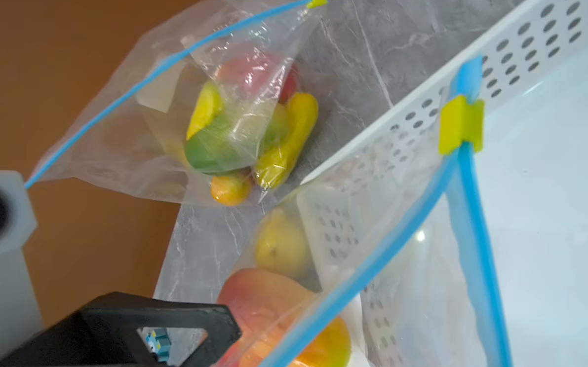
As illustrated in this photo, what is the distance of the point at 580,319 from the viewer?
0.693 feet

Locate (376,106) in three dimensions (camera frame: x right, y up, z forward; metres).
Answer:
(0.093, 0.079, 0.373)

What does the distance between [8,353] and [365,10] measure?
0.433 m

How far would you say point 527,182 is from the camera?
254mm

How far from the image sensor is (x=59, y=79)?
1.683 ft

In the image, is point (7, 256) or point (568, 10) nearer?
point (7, 256)

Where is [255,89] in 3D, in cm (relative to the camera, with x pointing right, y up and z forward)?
(-3.2, 7.6, 30.1)

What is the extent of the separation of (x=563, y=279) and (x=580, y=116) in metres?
0.115

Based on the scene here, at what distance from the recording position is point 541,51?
251mm

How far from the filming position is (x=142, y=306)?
0.166 m

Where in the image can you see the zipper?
(484, 255)

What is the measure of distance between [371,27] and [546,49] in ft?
0.654

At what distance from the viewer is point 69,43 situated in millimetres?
514

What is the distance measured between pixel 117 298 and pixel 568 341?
0.955ft

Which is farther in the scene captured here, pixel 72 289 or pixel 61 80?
pixel 72 289

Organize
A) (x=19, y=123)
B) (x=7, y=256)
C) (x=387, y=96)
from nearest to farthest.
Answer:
(x=7, y=256)
(x=387, y=96)
(x=19, y=123)

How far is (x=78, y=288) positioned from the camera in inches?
22.60

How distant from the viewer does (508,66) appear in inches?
9.99

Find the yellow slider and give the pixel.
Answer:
(461, 123)
